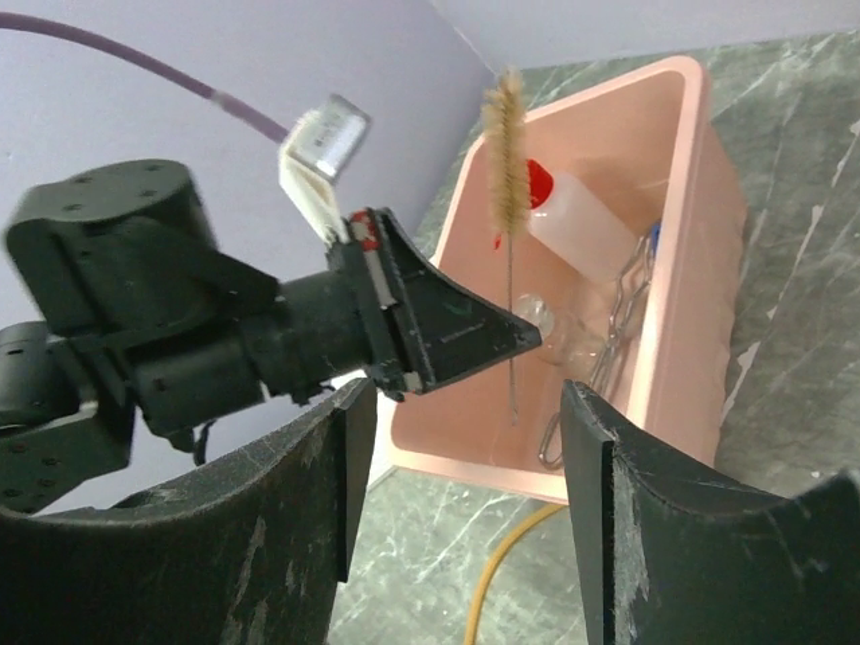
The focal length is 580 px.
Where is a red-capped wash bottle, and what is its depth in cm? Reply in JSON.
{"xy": [577, 227], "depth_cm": 46.4}
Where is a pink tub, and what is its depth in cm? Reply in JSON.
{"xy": [628, 135], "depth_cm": 44.0}
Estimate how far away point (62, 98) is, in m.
0.562
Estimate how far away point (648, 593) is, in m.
0.067
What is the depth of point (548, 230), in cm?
46.1
